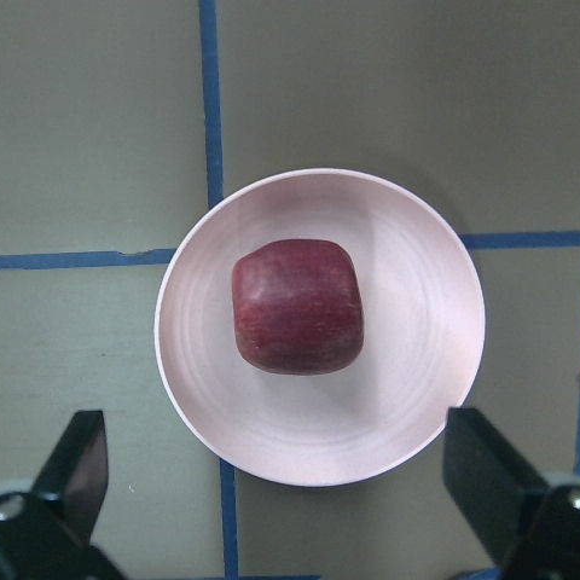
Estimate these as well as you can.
Is the fingertip distance to the apple shorter than 100 millimeters? nope
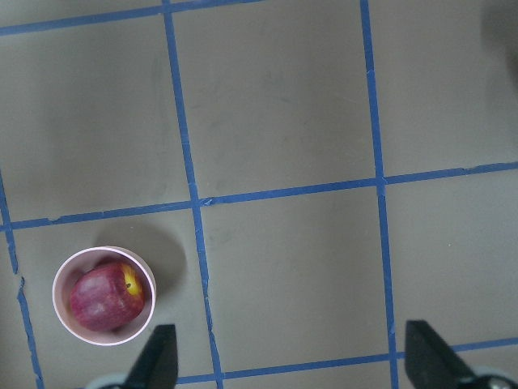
Is the fingertip distance to the apple shorter than 150 millimeters? nope
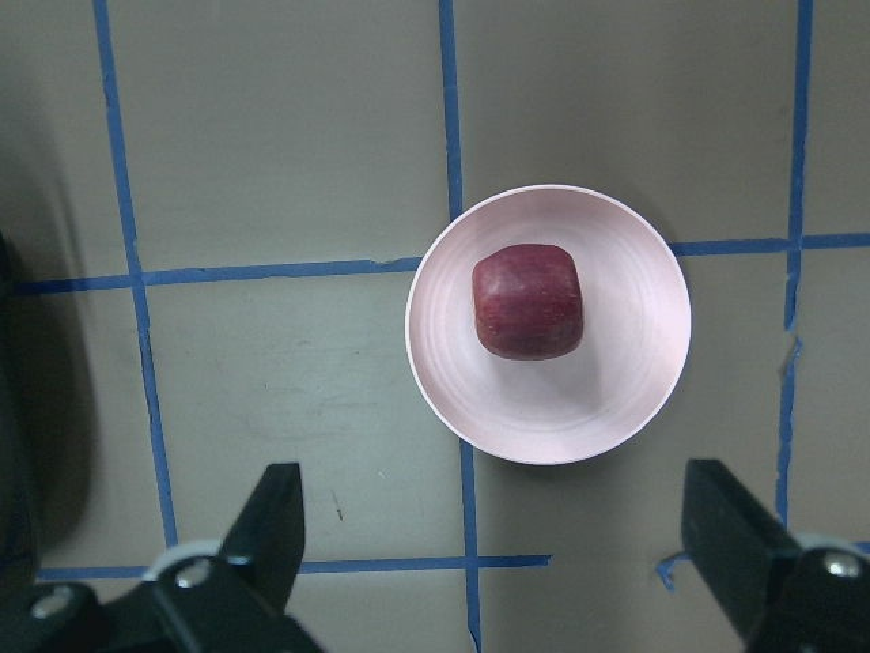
Is the fingertip distance to the apple shorter than 100 millimeters? nope
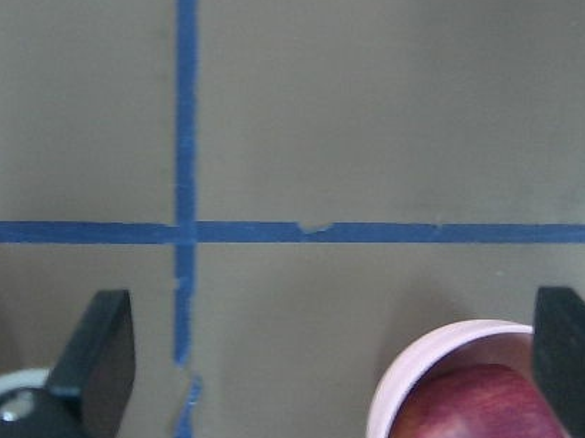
Is the fingertip distance to the apple shorter than 300 millimeters? yep
